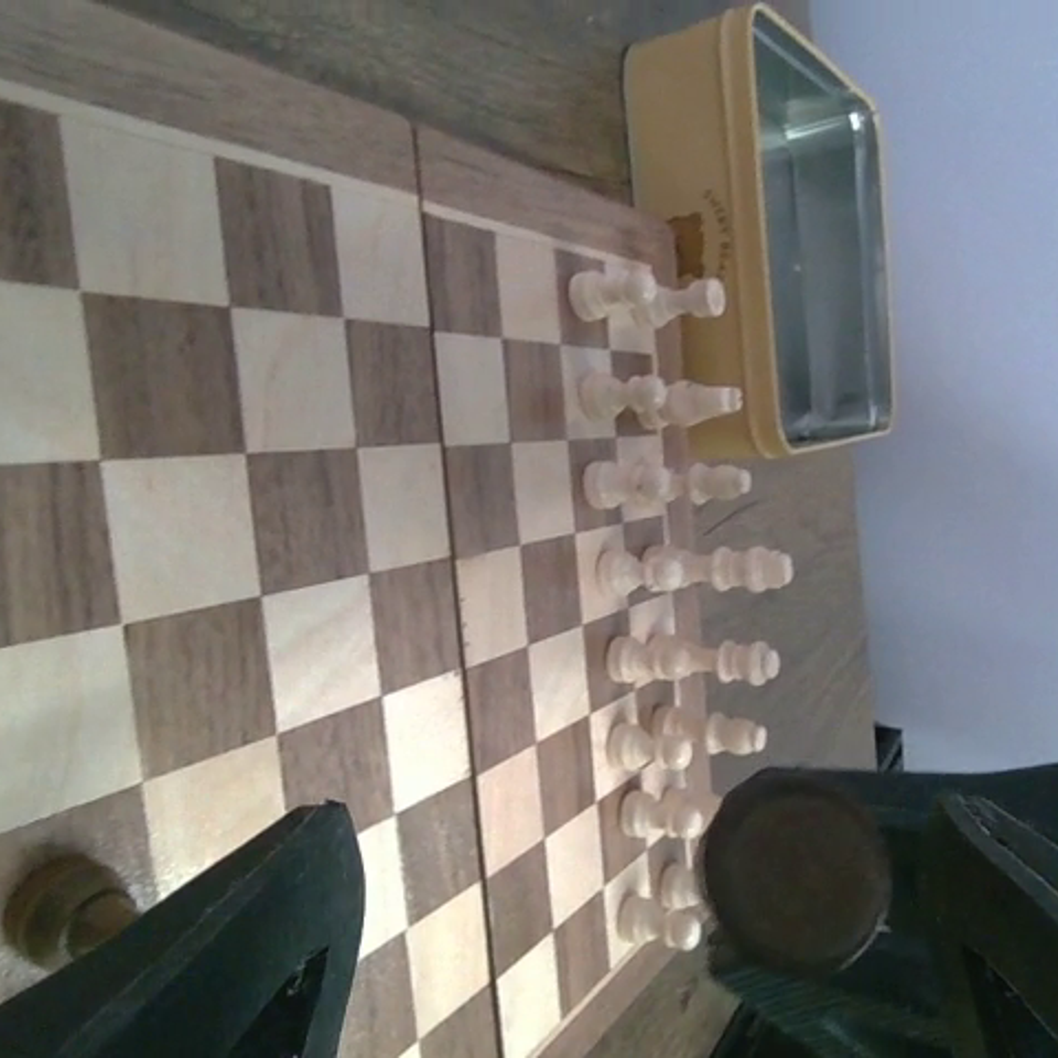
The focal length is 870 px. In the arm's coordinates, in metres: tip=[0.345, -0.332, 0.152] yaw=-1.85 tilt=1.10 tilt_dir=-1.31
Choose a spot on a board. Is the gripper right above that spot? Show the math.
Board: at (263, 541)
Spot straight below the gripper: (642, 851)
Error right in the image: about 0.035 m (measured in the arm's xy plane; from this camera angle, the point appears left of the landing spot)
Error up in the image: about 0.039 m
Image right, in the arm's axes = (cos(yaw), sin(yaw)) = (cos(-1.85), sin(-1.85)) = (-0.276, -0.961)
Image up, in the arm's axes = (-sin(yaw), cos(yaw)) = (0.961, -0.276)
Move = error right * image right + error up * image up = 0.035 * (-0.276, -0.961) + 0.039 * (0.961, -0.276) = (0.028, -0.044) m
Target = tip + move = (0.345, -0.332) + (0.028, -0.044) = (0.373, -0.376) m
Distance to move = sqrt(0.028^2 + (-0.044)^2) = 0.052 m
Lined up (within 0.02 m)? 0.052 >= 0.02, so no
